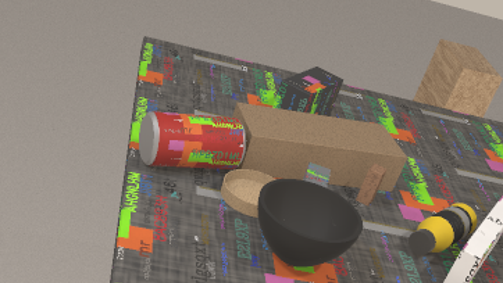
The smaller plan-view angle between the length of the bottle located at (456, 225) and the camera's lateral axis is 48°.
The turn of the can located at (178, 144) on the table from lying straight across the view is 22°.
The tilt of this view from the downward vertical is 64°.
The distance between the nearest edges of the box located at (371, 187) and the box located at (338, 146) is 0.016 m.
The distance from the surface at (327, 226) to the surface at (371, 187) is 0.143 m.
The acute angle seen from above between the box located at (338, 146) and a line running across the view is 14°.
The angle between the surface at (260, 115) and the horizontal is 0°.
